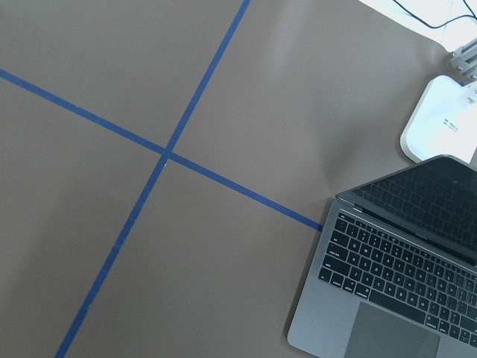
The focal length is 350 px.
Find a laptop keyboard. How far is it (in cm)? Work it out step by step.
Position in the image: (370, 264)
Endpoints: (394, 311), (421, 250)
Apparent span = √((421 − 394)² + (311 − 250)²) = 67 px
Real span ≈ 10.2 cm
Distance from the camera = focal length × real span ÷ apparent span = 350 × 10.2 ÷ 67 = 53.3 cm
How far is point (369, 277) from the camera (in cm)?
49.6
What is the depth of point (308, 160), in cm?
52.0
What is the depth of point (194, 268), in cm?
45.6
